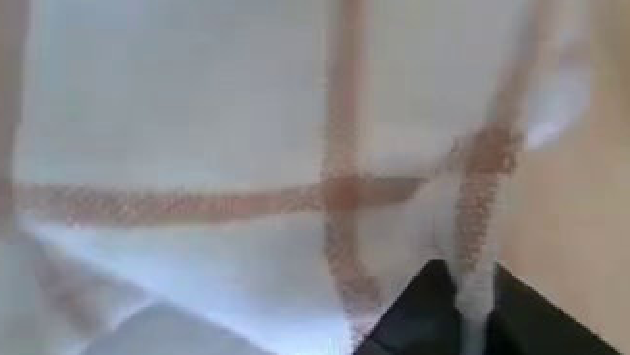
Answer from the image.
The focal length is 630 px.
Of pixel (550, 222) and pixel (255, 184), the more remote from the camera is pixel (550, 222).
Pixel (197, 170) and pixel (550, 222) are 13.9 centimeters apart.
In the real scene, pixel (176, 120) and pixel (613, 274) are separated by 17.1 centimeters, point to point.
